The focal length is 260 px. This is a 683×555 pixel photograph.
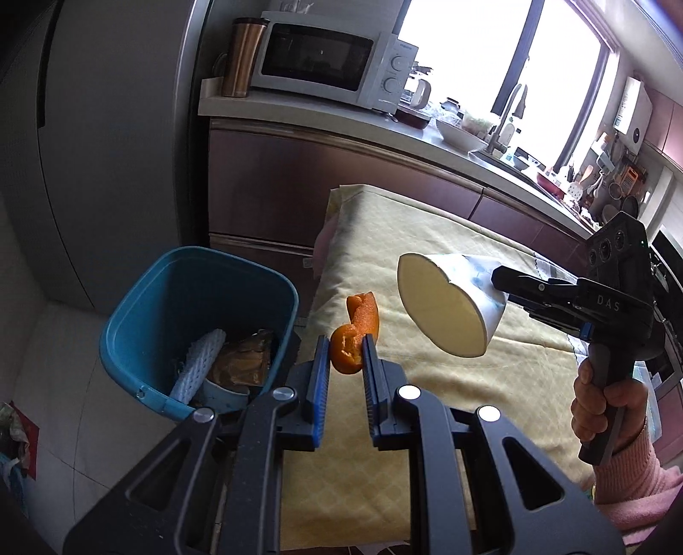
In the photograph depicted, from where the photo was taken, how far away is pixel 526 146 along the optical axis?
1.160 m

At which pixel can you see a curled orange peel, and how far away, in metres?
(356, 333), 0.123 metres

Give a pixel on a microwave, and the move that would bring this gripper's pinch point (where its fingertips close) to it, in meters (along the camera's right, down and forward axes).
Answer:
[324,59], offset (-0.052, -0.606, 0.388)

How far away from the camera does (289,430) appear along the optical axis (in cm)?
6.8

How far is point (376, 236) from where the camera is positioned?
32.1 cm

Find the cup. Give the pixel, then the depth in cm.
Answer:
(444, 311), 16.4 cm

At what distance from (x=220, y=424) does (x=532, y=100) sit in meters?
1.784

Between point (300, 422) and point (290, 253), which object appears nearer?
point (300, 422)

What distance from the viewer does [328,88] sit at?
0.571 metres

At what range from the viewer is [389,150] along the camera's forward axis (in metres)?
0.548

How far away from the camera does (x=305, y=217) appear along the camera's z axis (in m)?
0.658

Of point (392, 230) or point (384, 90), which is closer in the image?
point (392, 230)

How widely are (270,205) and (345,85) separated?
38.5cm

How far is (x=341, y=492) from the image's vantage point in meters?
0.119

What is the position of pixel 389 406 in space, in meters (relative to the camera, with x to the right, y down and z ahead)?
(0.015, 0.042, 0.077)

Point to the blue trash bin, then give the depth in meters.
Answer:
[128, 329], 0.214 meters

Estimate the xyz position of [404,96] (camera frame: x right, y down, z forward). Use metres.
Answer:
(0.232, -0.685, 0.814)

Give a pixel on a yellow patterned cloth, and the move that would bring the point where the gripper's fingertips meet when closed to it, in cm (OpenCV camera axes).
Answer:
(427, 239), offset (11.7, -8.6, 22.3)

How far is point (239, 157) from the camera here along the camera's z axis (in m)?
0.522

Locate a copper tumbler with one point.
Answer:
(241,55)

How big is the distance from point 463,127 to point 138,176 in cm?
119.4

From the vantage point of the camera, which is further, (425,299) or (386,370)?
(425,299)

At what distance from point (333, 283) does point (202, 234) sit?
59.7 cm
